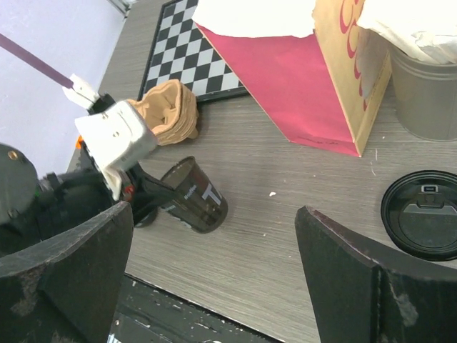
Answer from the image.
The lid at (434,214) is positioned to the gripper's right.
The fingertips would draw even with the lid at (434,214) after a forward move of 9 centimeters.
